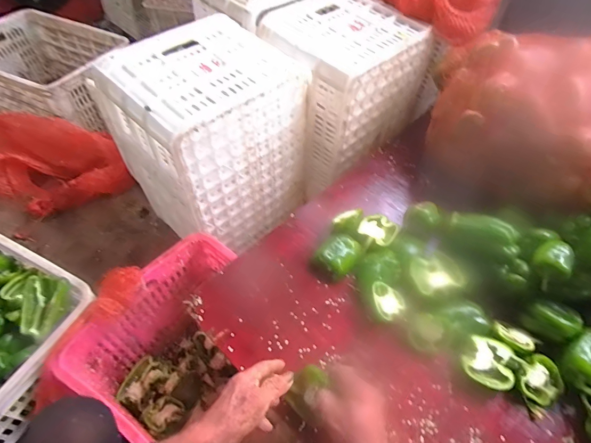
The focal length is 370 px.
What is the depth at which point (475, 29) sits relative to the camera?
845mm

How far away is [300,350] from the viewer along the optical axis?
0.621m

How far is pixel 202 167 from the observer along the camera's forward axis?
730 mm

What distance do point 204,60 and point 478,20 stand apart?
2.089 feet

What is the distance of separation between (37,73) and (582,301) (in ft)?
6.104

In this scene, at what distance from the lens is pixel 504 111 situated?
0.684m

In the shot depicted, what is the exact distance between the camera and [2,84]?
1143 millimetres

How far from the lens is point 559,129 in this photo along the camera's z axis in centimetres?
62.1

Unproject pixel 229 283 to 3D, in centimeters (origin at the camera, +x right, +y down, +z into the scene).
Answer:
(-12.4, 11.8, 69.6)

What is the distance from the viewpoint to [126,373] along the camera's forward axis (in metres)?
0.795

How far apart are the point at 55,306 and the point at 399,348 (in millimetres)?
601

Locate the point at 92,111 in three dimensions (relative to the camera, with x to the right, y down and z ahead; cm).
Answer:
(-65.7, -35.9, 120.9)

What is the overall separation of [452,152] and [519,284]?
0.303m

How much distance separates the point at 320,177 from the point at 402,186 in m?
0.281

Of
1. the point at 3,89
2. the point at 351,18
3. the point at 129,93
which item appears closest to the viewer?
the point at 129,93

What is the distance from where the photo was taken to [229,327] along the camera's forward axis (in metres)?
0.643

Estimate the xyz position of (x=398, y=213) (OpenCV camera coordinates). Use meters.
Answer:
(0.228, -0.017, 0.804)

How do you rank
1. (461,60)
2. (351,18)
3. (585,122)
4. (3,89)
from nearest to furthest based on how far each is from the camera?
(585,122) → (461,60) → (351,18) → (3,89)

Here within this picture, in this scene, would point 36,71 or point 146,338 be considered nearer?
point 146,338

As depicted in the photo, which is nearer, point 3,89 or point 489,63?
point 489,63

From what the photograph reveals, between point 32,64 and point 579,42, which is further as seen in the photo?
point 32,64

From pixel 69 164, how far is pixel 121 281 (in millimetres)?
752

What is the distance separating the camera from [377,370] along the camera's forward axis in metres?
0.599
